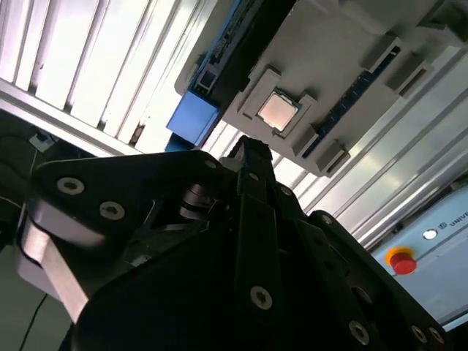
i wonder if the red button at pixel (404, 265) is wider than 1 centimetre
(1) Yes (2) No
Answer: (1) Yes
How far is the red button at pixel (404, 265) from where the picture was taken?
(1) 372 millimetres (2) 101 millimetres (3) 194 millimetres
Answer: (1) 372 millimetres
